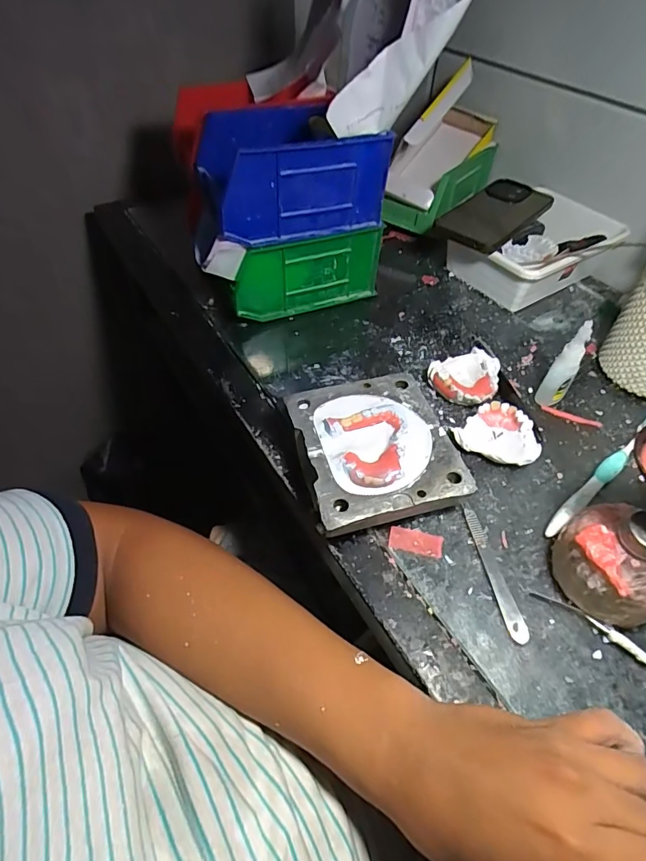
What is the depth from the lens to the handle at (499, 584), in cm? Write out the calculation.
Opposite edges: (462, 505), (524, 645)
Actual size parallel to the image plane ≈ 11.1 cm
Size in the image = √((524 - 462)² + (645 - 505)²) = 153 px
Focal length ≈ 470 px
Distance from the camera = focal length · actual size / size in the image = 470 · 11.1 / 153 = 34.1 cm
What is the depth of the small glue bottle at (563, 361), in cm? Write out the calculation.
Opposite edges: (591, 319), (542, 407)
Actual size parallel to the image plane ≈ 9.1 cm
Size in the image = √((591 - 542)² + (407 - 319)²) = 101 px
Distance from the camera = focal length · actual size / size in the image = 470 · 9.1 / 101 = 42.3 cm
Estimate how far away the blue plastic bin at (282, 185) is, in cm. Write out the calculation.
Opposite edges: (194, 165), (389, 165)
Actual size parallel to the image plane ≈ 18.9 cm
Size in the image = 389 - 194 = 195 px
Distance from the camera = focal length · actual size / size in the image = 470 · 18.9 / 195 = 45.6 cm
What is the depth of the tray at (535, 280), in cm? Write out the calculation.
Opposite edges: (446, 267), (628, 230)
Actual size parallel to the image plane ≈ 22.5 cm
Size in the image = √((628 - 446)² + (267 - 230)²) = 186 px
Distance from the camera = focal length · actual size / size in the image = 470 · 22.5 / 186 = 56.9 cm
